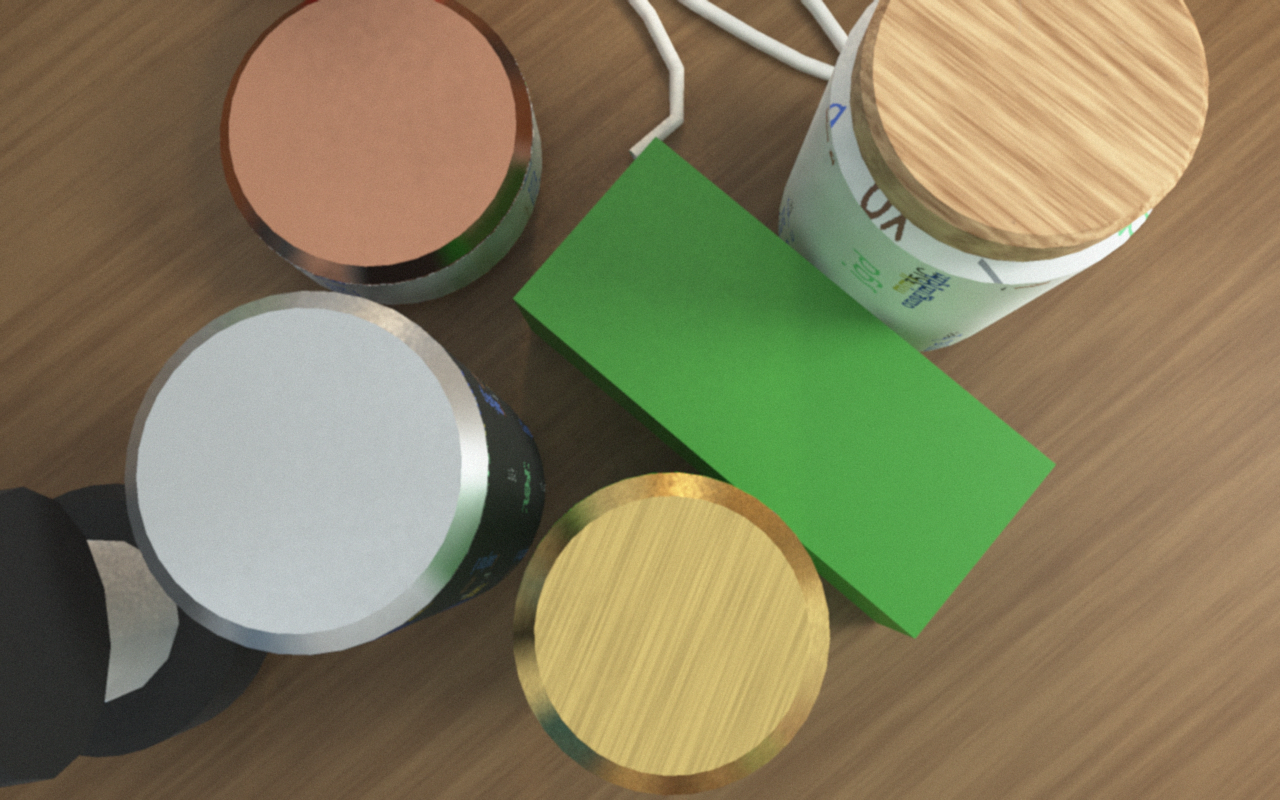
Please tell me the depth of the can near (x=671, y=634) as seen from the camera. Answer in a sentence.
In camera coordinates, the can near (x=671, y=634) has a depth of 17.8 cm.
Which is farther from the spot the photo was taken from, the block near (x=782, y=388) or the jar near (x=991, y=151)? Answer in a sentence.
Of the block near (x=782, y=388) and the jar near (x=991, y=151), the camera is farther from the block.
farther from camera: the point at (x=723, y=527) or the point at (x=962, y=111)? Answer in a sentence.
Out of the point at (x=723, y=527) and the point at (x=962, y=111), the one further from the camera is the point at (x=962, y=111).
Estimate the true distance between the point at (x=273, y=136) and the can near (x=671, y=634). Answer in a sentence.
The can near (x=671, y=634) lies at a distance from the point at (x=273, y=136) of about 18.8 cm.
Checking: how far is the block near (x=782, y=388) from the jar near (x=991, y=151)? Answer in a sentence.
Measured point to point, the block near (x=782, y=388) and the jar near (x=991, y=151) are 8.5 cm apart.
